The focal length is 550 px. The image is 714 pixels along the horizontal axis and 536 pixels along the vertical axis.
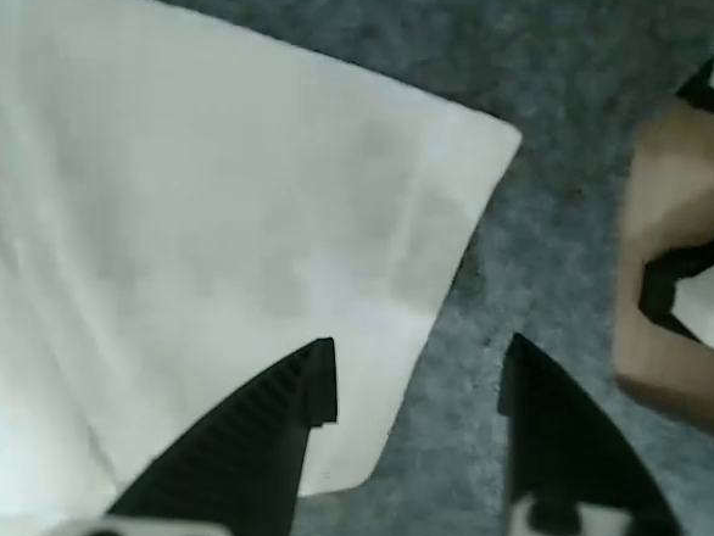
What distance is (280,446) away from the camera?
0.10 m

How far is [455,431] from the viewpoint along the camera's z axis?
160 mm

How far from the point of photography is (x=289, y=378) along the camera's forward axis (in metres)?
0.12

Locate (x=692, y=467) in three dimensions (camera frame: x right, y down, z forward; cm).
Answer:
(10.4, 6.2, 17.3)

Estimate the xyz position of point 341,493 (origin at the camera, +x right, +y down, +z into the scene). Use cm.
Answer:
(-0.5, 7.1, 17.6)

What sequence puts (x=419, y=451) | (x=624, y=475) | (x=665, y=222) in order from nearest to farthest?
(x=624, y=475) → (x=665, y=222) → (x=419, y=451)

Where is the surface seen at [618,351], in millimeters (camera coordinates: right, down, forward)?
(67, 21, 144)

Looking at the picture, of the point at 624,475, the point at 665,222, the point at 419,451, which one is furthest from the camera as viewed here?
the point at 419,451

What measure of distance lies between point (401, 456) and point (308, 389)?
0.06 m

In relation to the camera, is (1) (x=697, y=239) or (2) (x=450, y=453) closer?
(1) (x=697, y=239)

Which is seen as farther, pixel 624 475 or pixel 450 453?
pixel 450 453

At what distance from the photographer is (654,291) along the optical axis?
0.12 metres

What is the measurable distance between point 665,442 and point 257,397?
0.419 feet

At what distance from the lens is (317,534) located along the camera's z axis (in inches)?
7.40

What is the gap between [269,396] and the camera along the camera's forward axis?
0.358ft

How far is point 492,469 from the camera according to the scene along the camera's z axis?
0.17m

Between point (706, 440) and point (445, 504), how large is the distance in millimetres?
81

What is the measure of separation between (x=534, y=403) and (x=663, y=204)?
51mm

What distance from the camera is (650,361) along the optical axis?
0.15 meters

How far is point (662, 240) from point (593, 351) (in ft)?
0.12

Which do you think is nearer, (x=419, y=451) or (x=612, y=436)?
(x=612, y=436)

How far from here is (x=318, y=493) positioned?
175mm
